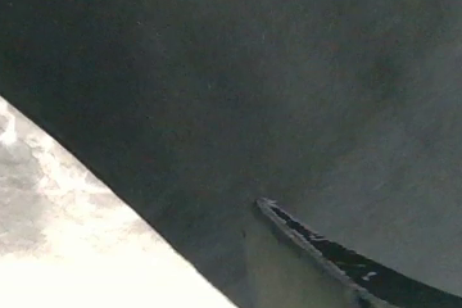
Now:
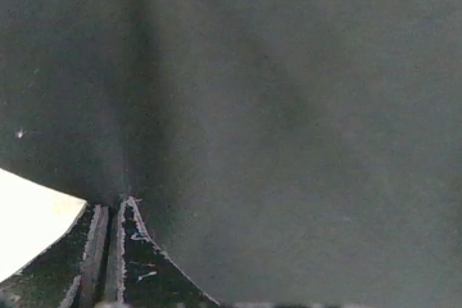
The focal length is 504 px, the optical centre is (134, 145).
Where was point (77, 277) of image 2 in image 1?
on the gripper
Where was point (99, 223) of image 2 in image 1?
on the gripper
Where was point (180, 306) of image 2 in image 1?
on the gripper
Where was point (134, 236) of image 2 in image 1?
on the gripper
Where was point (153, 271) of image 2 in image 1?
on the gripper
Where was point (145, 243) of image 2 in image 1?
on the gripper
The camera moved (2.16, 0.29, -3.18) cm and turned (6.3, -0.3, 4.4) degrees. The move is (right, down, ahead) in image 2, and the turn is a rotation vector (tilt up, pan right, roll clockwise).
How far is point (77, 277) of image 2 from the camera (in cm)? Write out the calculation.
Same point in image 1: it moves with the camera, so can't triangulate
Depth ≈ 8.5 cm
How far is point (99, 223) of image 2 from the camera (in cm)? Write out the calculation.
Same point in image 1: it moves with the camera, so can't triangulate
Depth ≈ 11.6 cm
